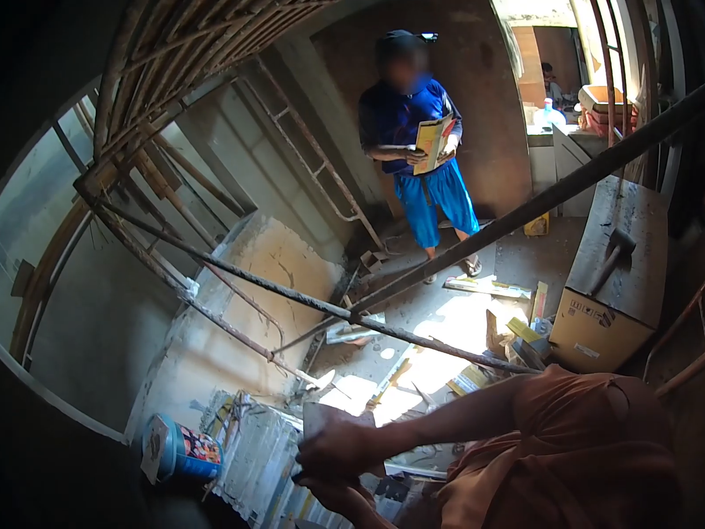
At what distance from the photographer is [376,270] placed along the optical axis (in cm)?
211.1

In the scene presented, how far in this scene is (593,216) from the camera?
2.391ft

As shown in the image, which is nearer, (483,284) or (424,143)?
(424,143)

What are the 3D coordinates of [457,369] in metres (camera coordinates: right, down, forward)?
(0.573, 0.583, 1.341)

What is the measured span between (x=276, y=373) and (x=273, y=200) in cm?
113.0

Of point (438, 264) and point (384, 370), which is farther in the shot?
point (384, 370)

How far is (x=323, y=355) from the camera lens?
1858 mm

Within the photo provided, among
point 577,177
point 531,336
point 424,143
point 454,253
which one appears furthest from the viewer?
point 531,336

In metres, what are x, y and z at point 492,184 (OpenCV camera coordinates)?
(0.965, -0.568, 1.660)

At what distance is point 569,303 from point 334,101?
1882 mm

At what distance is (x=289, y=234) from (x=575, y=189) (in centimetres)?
174.7

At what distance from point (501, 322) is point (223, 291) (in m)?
1.62

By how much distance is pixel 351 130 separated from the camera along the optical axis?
6.424 ft

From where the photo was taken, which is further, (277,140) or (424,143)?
(277,140)

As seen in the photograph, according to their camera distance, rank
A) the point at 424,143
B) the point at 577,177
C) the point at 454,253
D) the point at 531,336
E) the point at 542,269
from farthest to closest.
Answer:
the point at 542,269 → the point at 531,336 → the point at 424,143 → the point at 454,253 → the point at 577,177

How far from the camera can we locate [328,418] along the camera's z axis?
42.6 cm

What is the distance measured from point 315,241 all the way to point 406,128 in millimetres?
1115

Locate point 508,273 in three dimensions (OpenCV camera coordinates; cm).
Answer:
(100.5, 5.1, 155.2)

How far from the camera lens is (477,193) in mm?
1817

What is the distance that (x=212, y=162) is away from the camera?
1.36 meters

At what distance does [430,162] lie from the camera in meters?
1.07

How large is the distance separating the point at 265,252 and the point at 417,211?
94.9 centimetres

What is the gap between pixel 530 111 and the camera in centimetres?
213.0
